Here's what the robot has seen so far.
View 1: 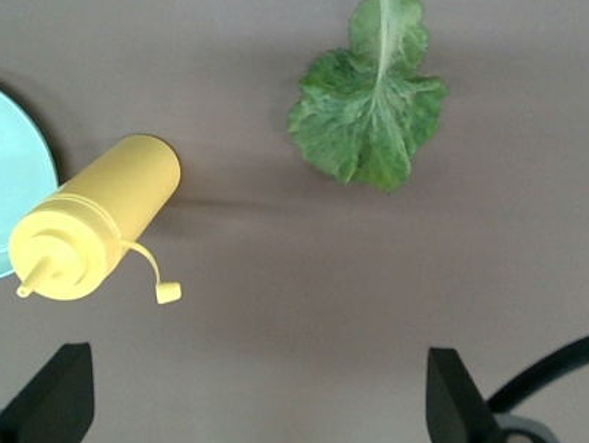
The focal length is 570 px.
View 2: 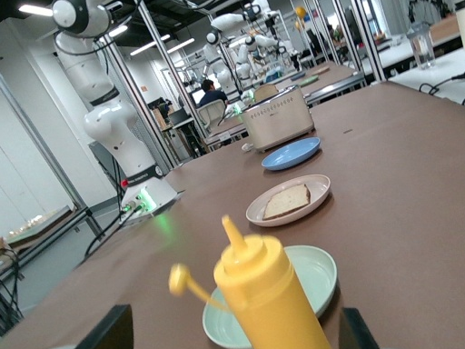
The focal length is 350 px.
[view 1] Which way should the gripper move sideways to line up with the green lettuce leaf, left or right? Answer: right
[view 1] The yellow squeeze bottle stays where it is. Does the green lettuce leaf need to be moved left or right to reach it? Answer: left
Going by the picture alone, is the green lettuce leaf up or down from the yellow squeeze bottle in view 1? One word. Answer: up
